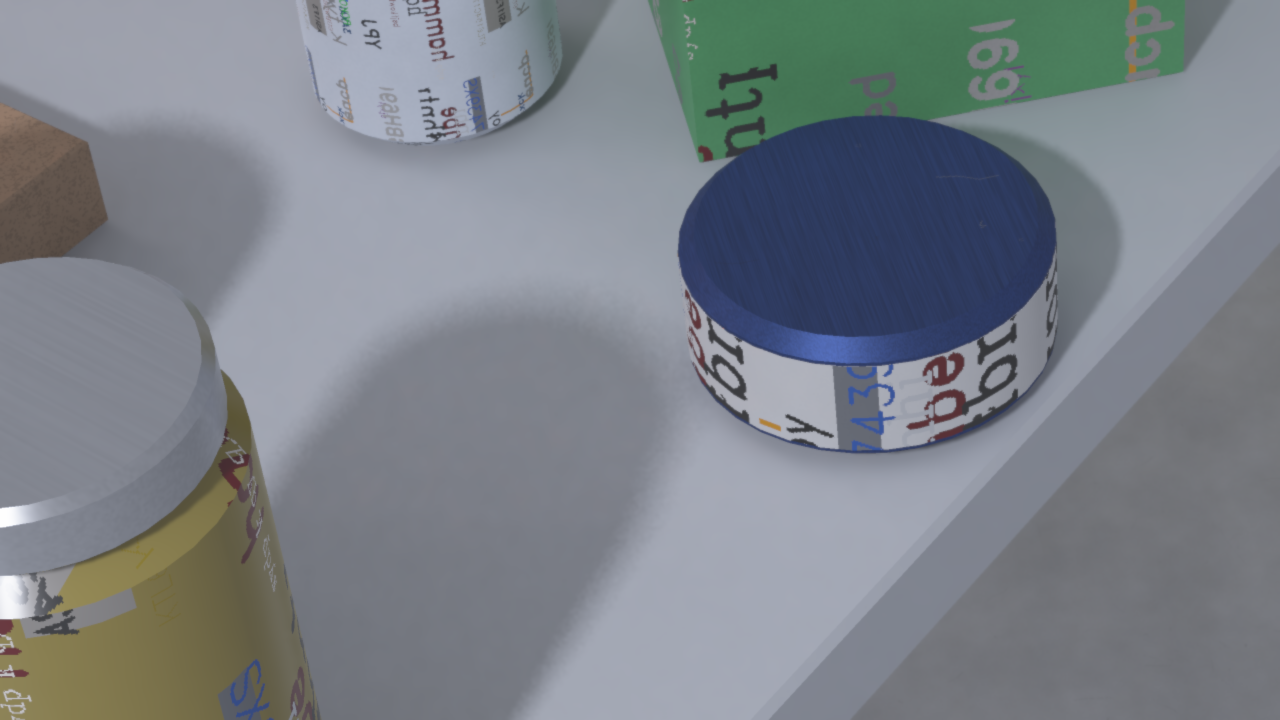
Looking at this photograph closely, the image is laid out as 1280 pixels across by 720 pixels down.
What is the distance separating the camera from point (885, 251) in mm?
719

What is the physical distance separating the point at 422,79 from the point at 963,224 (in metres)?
0.151

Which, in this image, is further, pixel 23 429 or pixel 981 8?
pixel 981 8

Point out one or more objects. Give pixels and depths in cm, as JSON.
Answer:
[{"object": "can", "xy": [869, 284], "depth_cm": 71.1}]

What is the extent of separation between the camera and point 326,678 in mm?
687

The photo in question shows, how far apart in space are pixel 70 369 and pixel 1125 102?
350 millimetres

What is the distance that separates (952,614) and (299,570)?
38.44 inches

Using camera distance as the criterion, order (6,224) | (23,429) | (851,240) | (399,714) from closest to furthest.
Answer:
(23,429)
(399,714)
(851,240)
(6,224)

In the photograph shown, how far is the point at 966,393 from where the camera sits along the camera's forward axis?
0.711m

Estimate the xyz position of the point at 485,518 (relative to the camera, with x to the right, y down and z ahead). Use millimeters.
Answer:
(-34, 35, 718)

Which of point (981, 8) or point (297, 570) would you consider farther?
point (981, 8)

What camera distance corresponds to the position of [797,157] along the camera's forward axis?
746mm

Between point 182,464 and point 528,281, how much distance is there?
257 mm

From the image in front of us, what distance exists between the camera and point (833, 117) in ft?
2.628

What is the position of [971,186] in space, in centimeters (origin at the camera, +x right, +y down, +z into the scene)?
(7.5, -3.9, 73.3)

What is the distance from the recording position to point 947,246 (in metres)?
0.718

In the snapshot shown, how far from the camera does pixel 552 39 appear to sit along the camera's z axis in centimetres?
81.9

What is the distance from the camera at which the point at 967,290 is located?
70.7cm
